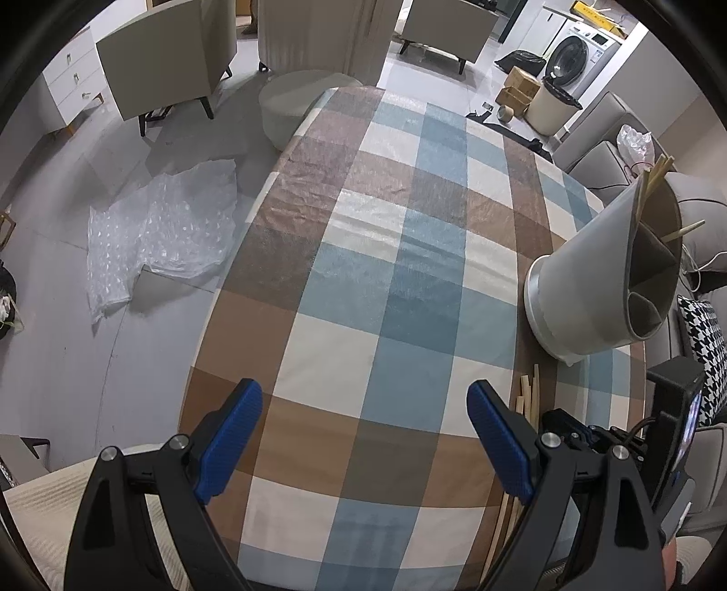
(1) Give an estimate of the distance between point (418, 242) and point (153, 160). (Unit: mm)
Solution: 895mm
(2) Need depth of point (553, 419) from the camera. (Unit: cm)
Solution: 20.3cm
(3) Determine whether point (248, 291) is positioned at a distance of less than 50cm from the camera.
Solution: yes
